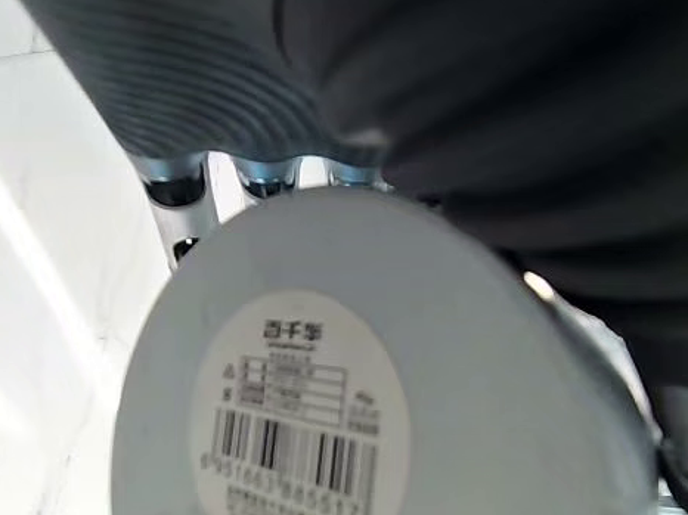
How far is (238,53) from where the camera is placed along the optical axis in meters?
0.07

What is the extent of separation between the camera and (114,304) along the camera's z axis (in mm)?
706

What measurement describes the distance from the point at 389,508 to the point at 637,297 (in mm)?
49

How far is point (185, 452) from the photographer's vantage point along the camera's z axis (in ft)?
0.28

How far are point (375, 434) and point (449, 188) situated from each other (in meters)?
0.04

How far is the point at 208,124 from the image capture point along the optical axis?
0.285ft

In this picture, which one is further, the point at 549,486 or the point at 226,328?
the point at 226,328

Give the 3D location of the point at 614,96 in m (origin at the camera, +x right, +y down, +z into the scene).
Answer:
(0.030, -0.018, 0.051)

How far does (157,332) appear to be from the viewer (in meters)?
0.10

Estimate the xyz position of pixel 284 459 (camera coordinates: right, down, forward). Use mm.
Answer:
(-10, 35, 75)

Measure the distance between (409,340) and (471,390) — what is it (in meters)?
0.01

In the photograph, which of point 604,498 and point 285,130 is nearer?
point 604,498

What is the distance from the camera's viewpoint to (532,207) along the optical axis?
6.2cm

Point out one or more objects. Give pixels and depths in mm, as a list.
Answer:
- white barcode label [296, 428]: 75 mm

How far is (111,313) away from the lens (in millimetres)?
699

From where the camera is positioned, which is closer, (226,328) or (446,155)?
(446,155)

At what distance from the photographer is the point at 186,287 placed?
94mm

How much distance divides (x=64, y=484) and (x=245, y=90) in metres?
0.76
